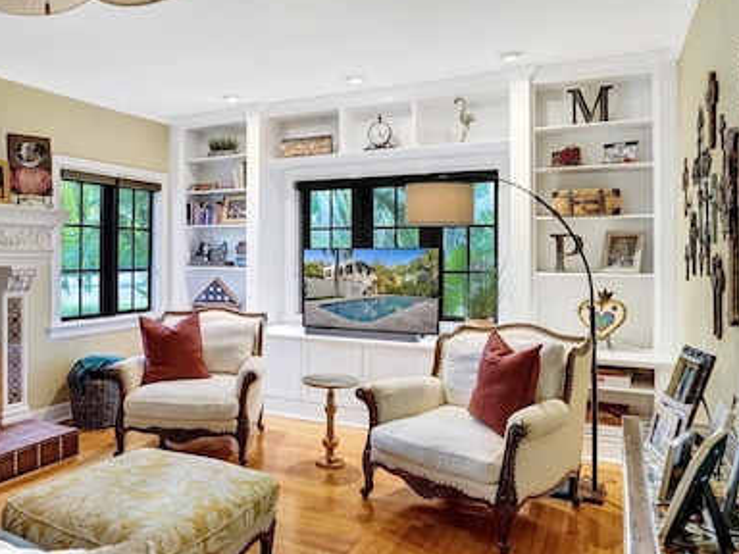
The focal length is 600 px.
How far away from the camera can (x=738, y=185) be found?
2.09 meters

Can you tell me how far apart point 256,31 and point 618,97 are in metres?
2.56

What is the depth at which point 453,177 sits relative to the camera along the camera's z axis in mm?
4783

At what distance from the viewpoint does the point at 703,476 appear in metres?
1.39

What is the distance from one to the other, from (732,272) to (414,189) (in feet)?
6.82

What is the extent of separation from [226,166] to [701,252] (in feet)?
13.0

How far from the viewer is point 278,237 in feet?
17.3

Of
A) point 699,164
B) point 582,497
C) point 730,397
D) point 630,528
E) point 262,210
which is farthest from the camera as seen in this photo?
point 262,210

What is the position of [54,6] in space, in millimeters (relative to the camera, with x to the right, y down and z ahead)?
(-1197, -1031, 2101)

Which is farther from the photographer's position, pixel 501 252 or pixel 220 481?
pixel 501 252

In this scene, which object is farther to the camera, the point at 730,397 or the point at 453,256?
the point at 453,256

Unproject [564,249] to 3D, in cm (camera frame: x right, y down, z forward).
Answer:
(134, -21, 446)

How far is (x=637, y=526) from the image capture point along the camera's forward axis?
4.88 feet

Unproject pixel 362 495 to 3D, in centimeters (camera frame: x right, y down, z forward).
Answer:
(-5, 115, 328)

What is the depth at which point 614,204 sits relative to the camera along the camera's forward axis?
4.26 metres

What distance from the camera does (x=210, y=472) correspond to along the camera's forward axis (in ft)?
7.79

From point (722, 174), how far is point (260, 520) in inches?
82.6

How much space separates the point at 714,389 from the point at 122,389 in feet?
10.1

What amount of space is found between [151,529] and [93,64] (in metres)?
3.12

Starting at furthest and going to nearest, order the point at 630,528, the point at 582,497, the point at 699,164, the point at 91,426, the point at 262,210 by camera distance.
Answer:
the point at 262,210, the point at 91,426, the point at 582,497, the point at 699,164, the point at 630,528

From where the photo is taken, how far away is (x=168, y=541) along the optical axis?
6.14ft

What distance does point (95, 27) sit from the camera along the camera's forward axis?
3104mm

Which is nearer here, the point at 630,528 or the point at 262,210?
the point at 630,528
